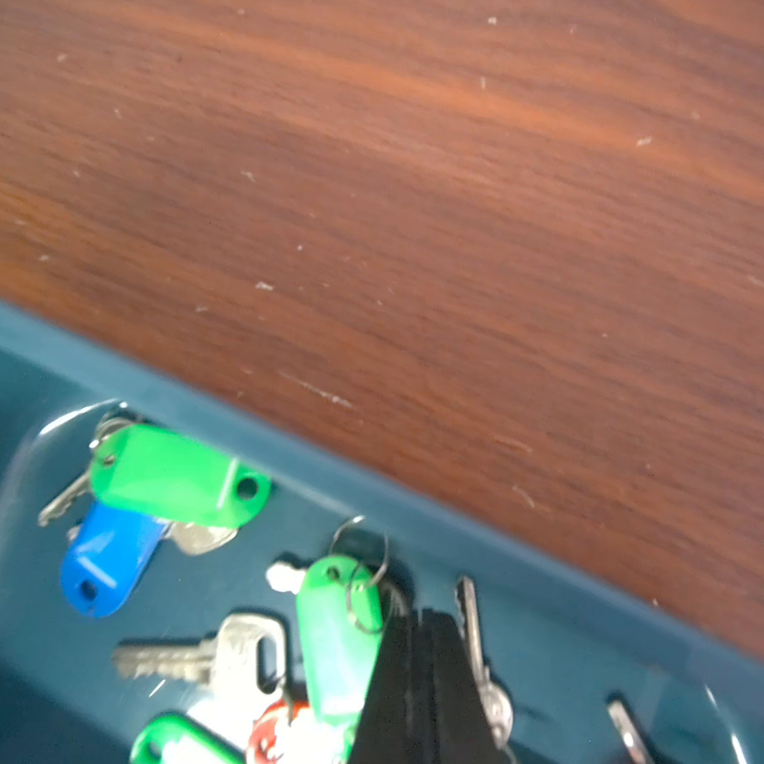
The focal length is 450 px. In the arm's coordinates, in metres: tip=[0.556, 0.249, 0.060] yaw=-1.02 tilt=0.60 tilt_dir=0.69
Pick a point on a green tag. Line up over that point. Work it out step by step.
Green tag: at (177, 754)
Going straight down, the gripper lands at: (408, 596)
Offset right in the picture ≈ -0.065 m
Offset up in the picture ≈ -0.043 m
Picture right, in the arm's axes = (cos(yaw), sin(yaw)) = (cos(-1.02), sin(-1.02)) = (0.523, -0.852)
Picture up, in the arm's axes = (-sin(yaw), cos(yaw)) = (0.852, 0.523)
Move = offset right × picture right + offset up × picture up = -0.065 × (0.523, -0.852) + (-0.043) × (0.852, 0.523) = (-0.071, 0.033) m
Goal = tip + move = (0.556, 0.249) + (-0.071, 0.033) = (0.485, 0.282) m
Length of the move = √((-0.071)² + 0.033²) = 0.078 m
Lined up before moving (within 0.02 m)? 0.078 ≥ 0.02, so no
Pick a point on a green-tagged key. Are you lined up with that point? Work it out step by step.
Green-tagged key: at (164, 476)
Going straight down, the gripper lands at: (408, 596)
Offset right in the picture ≈ -0.067 m
Offset up in the picture ≈ 0.030 m
Picture right, in the arm's axes = (cos(yaw), sin(yaw)) = (cos(-1.02), sin(-1.02)) = (0.523, -0.852)
Picture up, in the arm's axes = (-sin(yaw), cos(yaw)) = (0.852, 0.523)
Move = offset right × picture right + offset up × picture up = -0.067 × (0.523, -0.852) + 0.030 × (0.852, 0.523) = (-0.009, 0.073) m
Goal = tip + move = (0.556, 0.249) + (-0.009, 0.073) = (0.547, 0.322) m
Length of the move = √((-0.009)² + 0.073²) = 0.074 m
Lined up (within 0.02 m)? 0.074 ≥ 0.02, so no
